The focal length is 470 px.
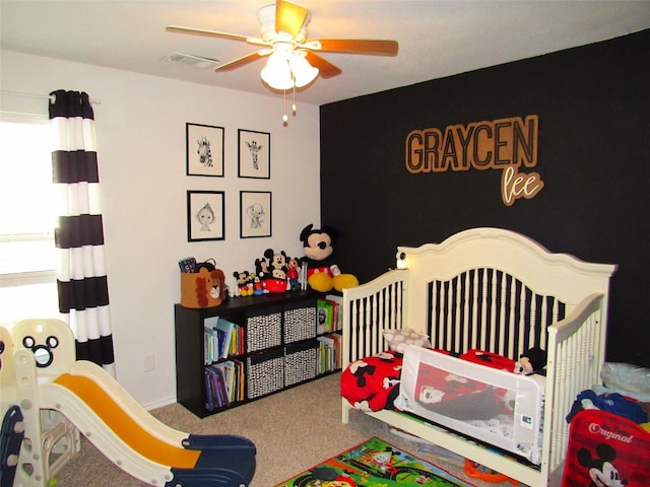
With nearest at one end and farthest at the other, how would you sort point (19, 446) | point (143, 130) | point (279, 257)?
point (19, 446)
point (143, 130)
point (279, 257)

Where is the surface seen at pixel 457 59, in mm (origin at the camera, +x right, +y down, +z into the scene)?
(811, -1127, 2865)

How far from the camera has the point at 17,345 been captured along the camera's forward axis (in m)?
2.55

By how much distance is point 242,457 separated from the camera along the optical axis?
228 cm

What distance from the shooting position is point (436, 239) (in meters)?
3.43

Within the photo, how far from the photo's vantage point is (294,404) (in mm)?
3389

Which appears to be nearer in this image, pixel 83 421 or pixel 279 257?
pixel 83 421

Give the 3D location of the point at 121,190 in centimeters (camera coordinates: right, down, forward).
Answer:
(-136, -36, 314)

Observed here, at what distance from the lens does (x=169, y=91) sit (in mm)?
3309

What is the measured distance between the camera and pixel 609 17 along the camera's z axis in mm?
2229

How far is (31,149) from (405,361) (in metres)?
2.55

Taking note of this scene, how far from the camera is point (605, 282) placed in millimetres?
2570

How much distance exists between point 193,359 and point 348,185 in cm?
191

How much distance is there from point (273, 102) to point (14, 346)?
8.37ft

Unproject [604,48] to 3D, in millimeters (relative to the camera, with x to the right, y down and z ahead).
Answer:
(1532, -1070, 2564)

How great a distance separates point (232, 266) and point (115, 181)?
109 cm

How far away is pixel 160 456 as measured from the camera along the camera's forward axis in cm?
230

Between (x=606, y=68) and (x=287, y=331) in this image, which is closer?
(x=606, y=68)

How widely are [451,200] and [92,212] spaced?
2.38m

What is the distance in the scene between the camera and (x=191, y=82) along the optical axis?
3.40 metres

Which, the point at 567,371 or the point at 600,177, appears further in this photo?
the point at 600,177

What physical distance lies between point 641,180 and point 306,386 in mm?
2654

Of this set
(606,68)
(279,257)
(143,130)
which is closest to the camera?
(606,68)
